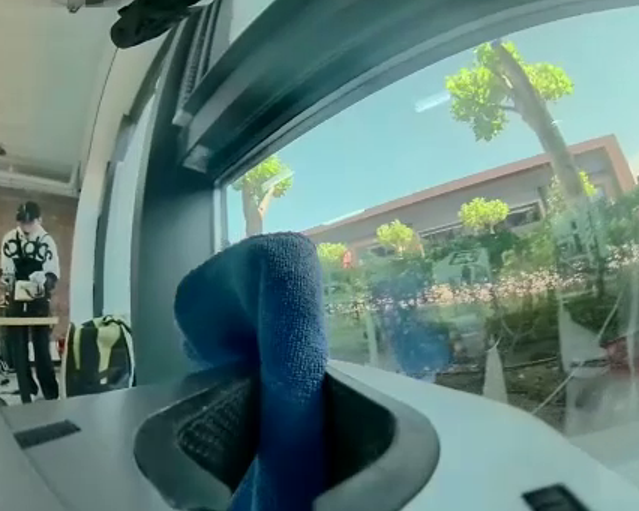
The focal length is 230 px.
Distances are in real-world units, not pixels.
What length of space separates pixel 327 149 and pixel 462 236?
0.185 metres

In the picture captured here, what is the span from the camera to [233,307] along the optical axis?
9.9 centimetres

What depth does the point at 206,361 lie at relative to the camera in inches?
3.83

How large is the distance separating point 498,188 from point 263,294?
0.745ft

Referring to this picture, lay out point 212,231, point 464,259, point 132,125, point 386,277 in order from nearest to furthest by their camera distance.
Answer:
point 464,259 → point 386,277 → point 212,231 → point 132,125

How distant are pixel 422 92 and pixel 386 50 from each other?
58mm

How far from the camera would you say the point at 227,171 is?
1.134 ft

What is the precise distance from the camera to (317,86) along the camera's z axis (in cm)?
22.1

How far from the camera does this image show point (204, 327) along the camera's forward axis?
0.097 meters

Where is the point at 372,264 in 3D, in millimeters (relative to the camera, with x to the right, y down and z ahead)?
(58, 10, 246)

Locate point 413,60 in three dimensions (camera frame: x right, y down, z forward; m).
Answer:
(0.104, -0.202, 0.187)

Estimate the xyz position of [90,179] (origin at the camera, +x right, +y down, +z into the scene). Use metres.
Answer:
(-2.713, -0.923, 1.842)

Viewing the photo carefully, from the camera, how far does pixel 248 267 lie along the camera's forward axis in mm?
99

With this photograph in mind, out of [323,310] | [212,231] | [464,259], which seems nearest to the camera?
[323,310]

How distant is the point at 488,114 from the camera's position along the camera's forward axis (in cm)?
17.7

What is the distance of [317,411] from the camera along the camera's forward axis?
8.0 cm

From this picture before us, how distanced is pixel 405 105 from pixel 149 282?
379 mm

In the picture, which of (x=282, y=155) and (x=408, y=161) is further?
(x=282, y=155)

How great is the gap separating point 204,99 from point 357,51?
224 millimetres

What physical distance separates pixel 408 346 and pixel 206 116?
0.384m

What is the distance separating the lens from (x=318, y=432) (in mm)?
79

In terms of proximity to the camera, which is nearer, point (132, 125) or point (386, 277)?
point (386, 277)

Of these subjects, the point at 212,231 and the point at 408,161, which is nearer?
the point at 408,161
